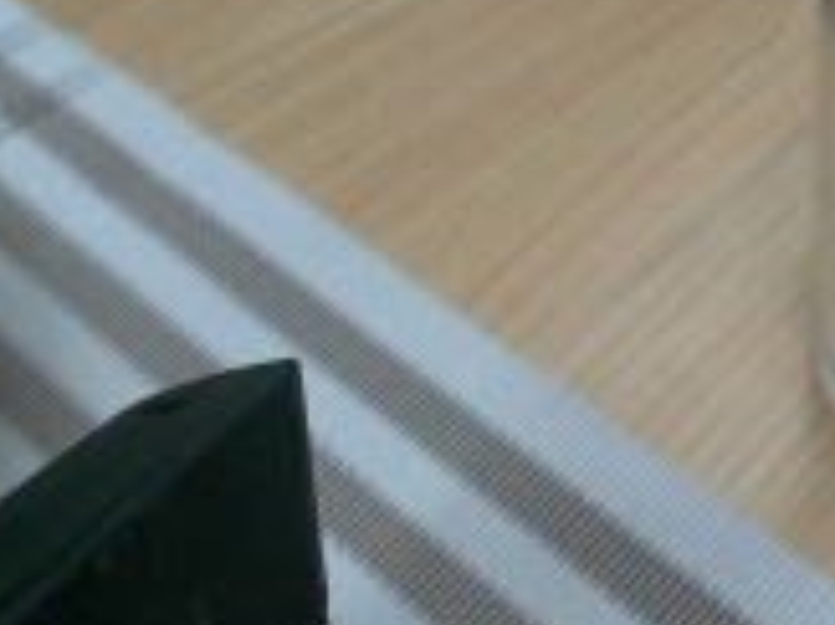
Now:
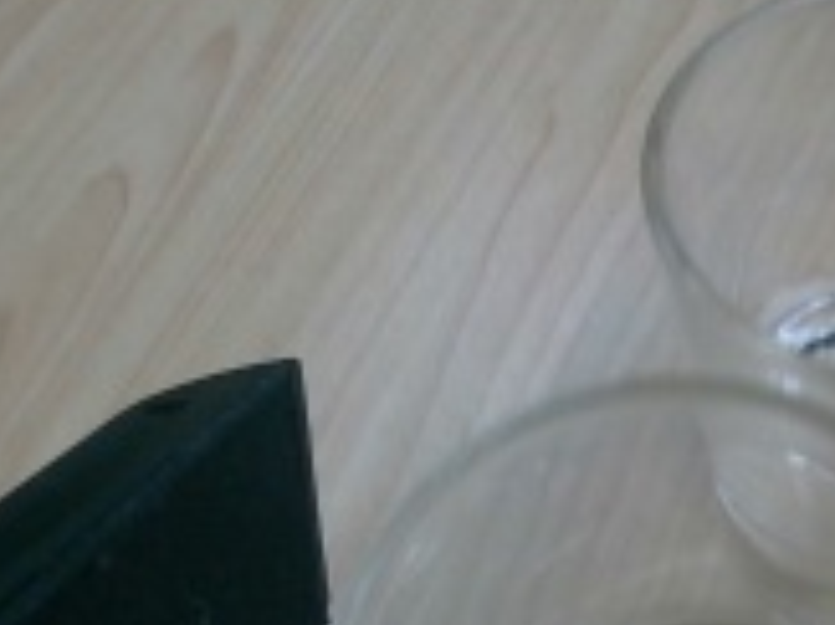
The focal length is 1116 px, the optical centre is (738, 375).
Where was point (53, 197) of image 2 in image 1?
out of view
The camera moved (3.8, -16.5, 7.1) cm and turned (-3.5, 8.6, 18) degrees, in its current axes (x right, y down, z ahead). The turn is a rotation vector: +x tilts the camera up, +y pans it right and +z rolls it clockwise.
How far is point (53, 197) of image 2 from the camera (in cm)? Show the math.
Same point in image 1: out of view, so can't triangulate
Depth by eye ≈ 26.2 cm
